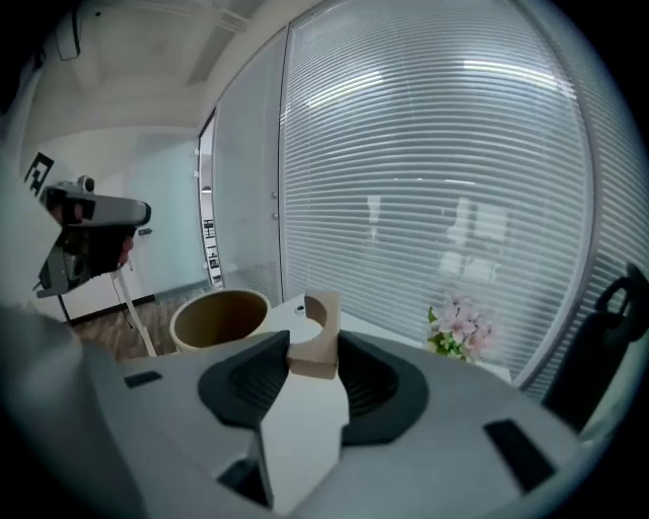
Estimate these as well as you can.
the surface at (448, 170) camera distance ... 11 in
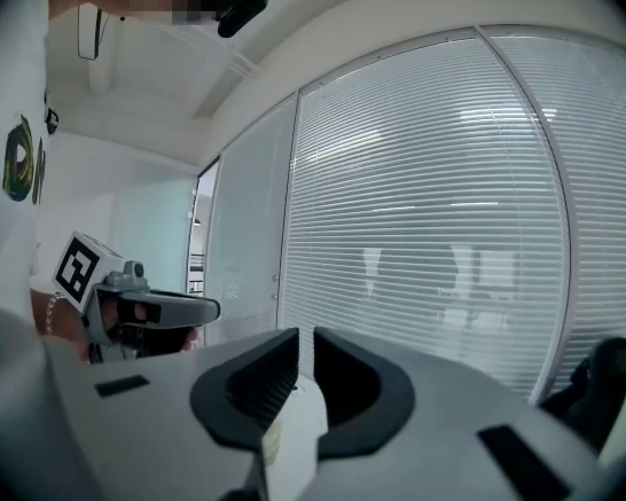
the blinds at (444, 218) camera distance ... 18 in
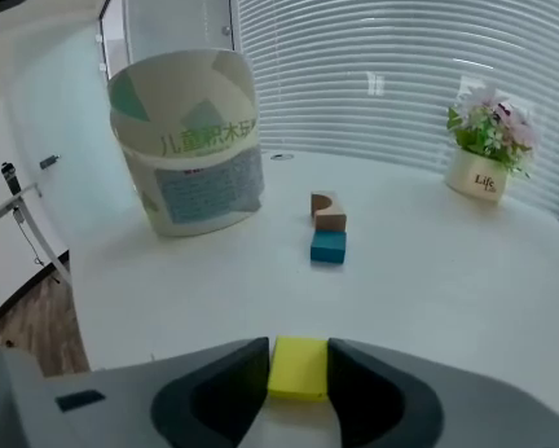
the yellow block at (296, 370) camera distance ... 4 in
